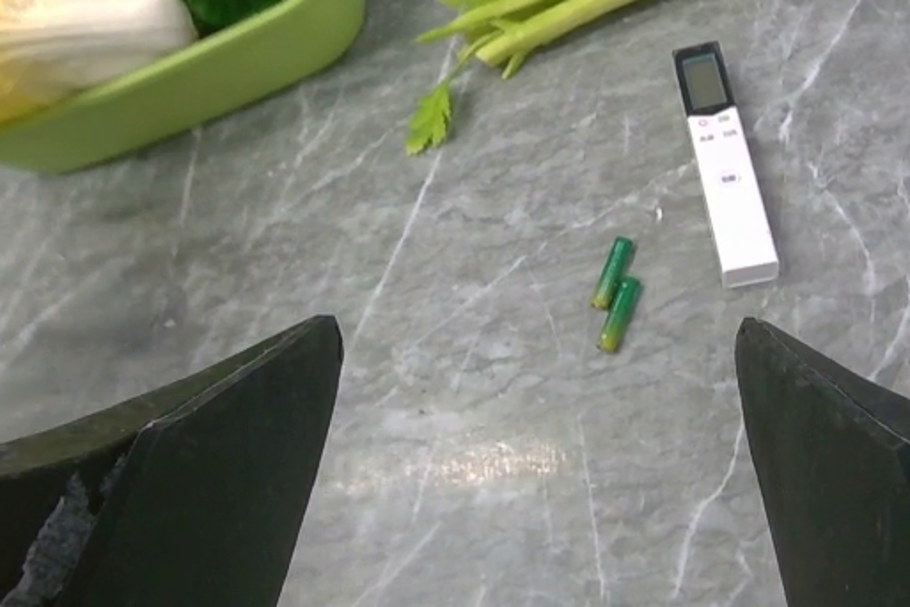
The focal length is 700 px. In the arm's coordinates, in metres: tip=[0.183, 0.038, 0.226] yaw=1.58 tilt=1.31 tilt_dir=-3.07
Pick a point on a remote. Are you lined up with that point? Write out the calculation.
Remote: pixel (735, 208)
Spot straight below the gripper: (655, 467)
Error right in the image ≈ 0.051 m
Error up in the image ≈ 0.130 m
Image right, in the arm's axes = (cos(yaw), sin(yaw)) = (cos(1.58), sin(1.58)) = (-0.009, 1.000)
Image up, in the arm's axes = (-sin(yaw), cos(yaw)) = (-1.000, -0.009)
Move = error right × image right + error up × image up = 0.051 × (-0.009, 1.000) + 0.130 × (-1.000, -0.009) = (-0.130, 0.050) m
Goal = tip + move = (0.183, 0.038) + (-0.130, 0.050) = (0.053, 0.088) m
Length of the move = √((-0.130)² + 0.050²) = 0.139 m
Lined up (within 0.02 m)? 0.139 ≥ 0.02, so no
